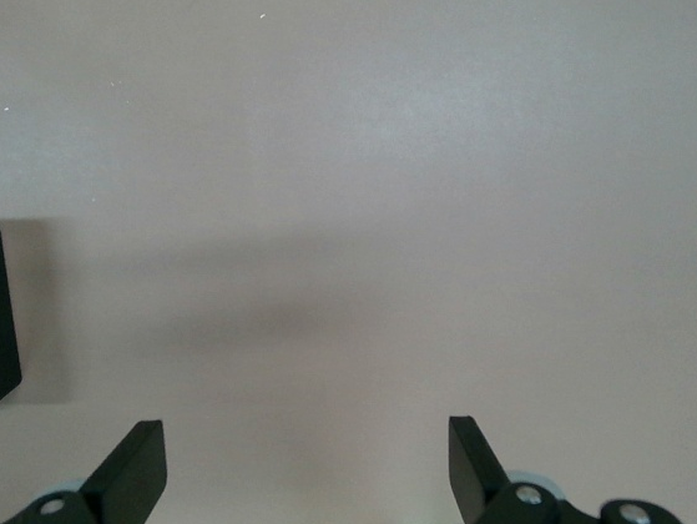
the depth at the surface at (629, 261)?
59.8 cm.
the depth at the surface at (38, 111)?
57.9 cm.
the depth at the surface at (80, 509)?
10.3 cm.
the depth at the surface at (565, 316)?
61.3 cm.
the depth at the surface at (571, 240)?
59.5 cm.
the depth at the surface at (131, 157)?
58.8 cm.
